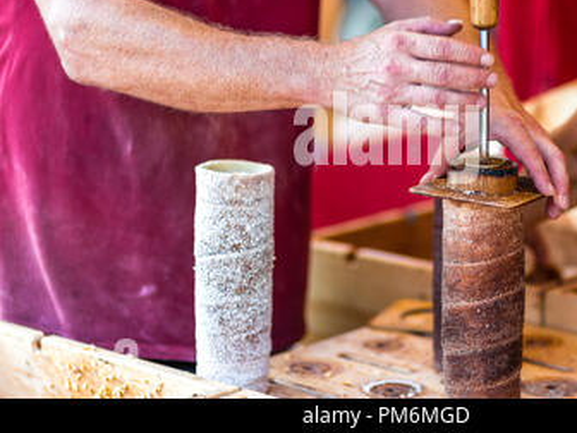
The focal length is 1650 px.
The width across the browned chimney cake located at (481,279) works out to 0.08 m.
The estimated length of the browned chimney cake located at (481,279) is 0.24 m.
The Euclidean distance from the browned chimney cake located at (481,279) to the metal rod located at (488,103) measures 0.19 m.
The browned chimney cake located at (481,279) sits 1.65 m from the camera.
